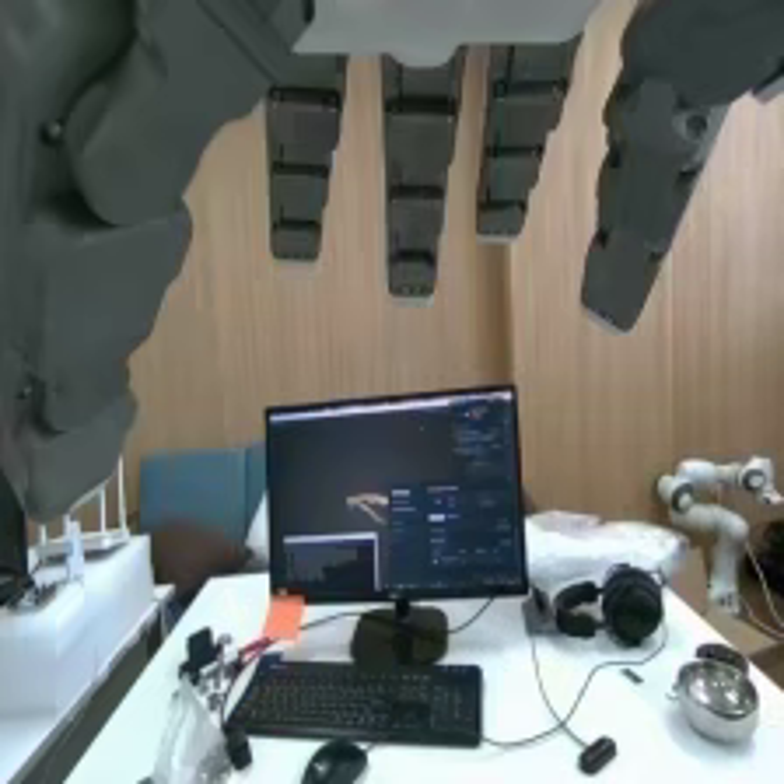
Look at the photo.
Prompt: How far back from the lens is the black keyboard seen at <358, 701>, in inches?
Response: Looks like 33.4 in.

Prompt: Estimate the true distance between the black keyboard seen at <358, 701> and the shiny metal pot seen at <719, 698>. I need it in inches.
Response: 22.9 in or so.

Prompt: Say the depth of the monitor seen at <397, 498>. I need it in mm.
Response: The depth is 1004 mm.

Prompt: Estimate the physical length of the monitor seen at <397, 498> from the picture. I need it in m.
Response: It comes to about 0.524 m.

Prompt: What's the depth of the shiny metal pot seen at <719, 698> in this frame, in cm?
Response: 74.0 cm or so.

